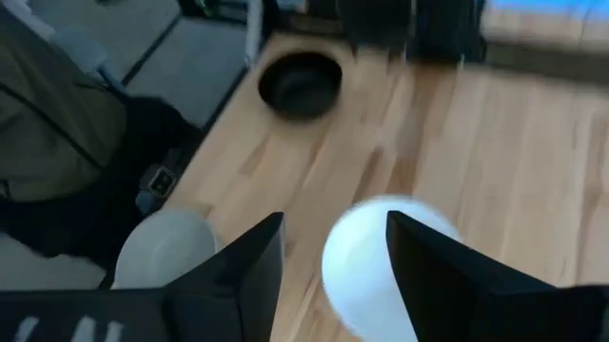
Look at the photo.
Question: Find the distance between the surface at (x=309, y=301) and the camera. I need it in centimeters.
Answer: Estimated at 44.0 centimeters.

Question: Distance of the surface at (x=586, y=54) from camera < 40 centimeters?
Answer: no

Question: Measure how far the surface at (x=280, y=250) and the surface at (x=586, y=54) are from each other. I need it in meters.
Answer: Just about 0.702 meters.

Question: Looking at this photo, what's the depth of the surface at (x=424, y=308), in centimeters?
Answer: Looks like 7.9 centimeters.

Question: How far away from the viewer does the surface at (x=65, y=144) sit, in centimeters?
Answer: 72.3 centimeters.

